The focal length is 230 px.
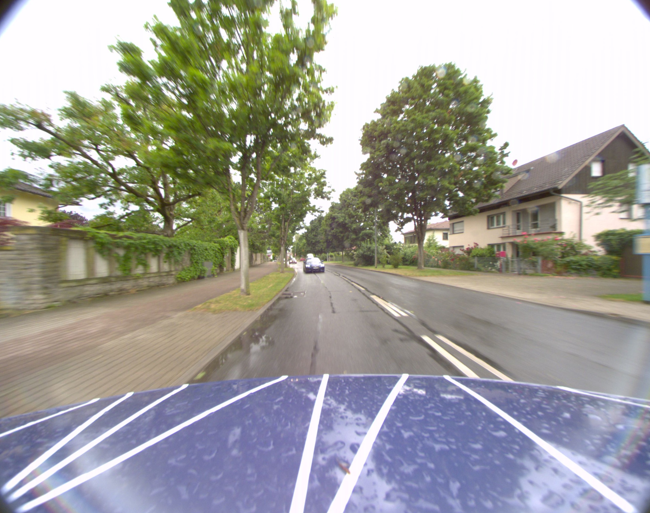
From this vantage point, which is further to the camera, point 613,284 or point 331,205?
point 331,205

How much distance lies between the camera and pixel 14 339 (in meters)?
4.50

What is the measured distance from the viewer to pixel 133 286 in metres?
9.00

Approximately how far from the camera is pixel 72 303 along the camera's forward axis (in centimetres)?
674

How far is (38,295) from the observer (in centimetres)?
593

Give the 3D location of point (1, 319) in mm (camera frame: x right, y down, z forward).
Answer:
(-7680, 1500, 5611)

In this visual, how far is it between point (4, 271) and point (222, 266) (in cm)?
1156

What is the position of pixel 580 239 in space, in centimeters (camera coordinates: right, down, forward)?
(1835, -119, 1672)

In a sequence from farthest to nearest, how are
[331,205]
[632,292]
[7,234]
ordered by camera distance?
1. [331,205]
2. [632,292]
3. [7,234]

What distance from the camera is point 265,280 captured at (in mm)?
14867

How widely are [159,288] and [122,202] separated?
12.0m

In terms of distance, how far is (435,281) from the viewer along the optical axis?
40.3ft

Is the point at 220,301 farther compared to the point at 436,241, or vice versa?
the point at 436,241

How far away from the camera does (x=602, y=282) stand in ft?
36.6

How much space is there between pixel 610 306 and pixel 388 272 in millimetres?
12755

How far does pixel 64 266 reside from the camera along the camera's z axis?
21.4ft

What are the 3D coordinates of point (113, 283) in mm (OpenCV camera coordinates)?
(-7229, 909, 8049)

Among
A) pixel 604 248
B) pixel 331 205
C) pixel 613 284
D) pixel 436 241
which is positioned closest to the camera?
pixel 613 284

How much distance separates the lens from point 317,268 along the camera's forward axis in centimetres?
2184

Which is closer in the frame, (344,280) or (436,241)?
(344,280)

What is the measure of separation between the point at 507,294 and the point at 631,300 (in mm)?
2695

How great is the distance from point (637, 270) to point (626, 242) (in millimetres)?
1625

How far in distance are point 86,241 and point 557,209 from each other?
1030 inches
